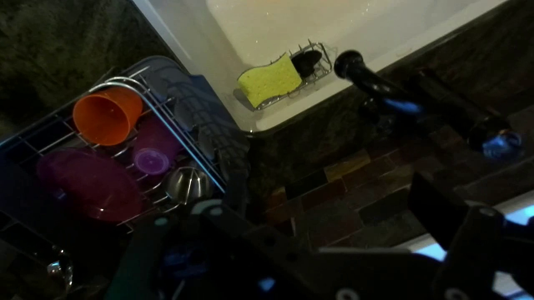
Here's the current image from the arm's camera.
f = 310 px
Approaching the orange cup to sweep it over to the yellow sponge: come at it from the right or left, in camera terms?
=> left
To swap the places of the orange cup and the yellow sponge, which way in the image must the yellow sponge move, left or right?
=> left
